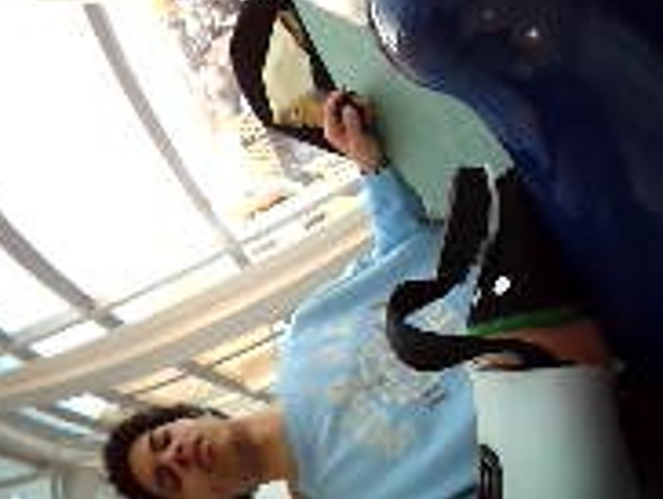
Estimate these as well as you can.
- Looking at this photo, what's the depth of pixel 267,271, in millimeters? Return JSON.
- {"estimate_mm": 1701}
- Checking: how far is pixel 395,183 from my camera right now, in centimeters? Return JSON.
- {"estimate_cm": 46.4}
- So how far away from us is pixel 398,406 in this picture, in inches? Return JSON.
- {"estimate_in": 15.3}
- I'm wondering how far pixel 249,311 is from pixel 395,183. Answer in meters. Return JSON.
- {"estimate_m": 1.321}
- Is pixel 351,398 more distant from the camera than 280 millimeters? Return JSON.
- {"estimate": true}
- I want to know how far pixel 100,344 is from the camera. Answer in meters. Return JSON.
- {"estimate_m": 1.518}
